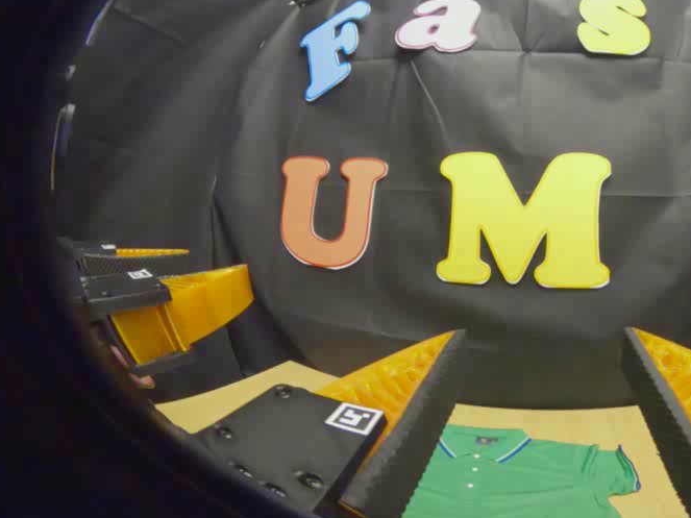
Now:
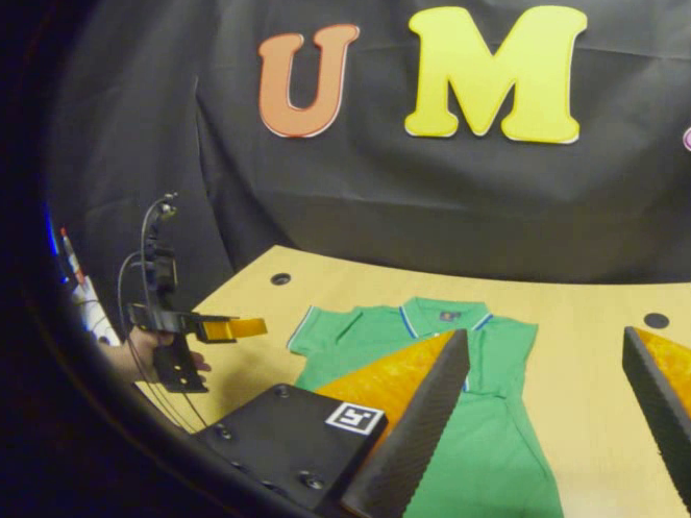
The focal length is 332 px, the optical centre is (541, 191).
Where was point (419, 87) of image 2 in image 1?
[451, 234]
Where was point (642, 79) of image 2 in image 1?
[665, 219]
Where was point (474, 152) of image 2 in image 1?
[507, 298]
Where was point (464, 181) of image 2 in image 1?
[498, 325]
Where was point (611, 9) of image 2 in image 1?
[631, 152]
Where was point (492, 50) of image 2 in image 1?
[523, 200]
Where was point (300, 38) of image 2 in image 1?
[326, 164]
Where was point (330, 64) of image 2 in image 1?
[358, 198]
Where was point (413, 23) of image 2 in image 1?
[443, 167]
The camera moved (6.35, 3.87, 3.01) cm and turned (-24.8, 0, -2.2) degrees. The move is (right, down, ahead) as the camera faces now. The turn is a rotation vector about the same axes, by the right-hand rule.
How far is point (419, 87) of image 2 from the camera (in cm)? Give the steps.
Match in image 1: (451, 234)
Lens distortion: too large to triangulate
Estimated depth ~ 61.7 cm
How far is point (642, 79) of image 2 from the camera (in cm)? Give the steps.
Match in image 1: (665, 219)
Lens distortion: too large to triangulate
Estimated depth ~ 59.3 cm
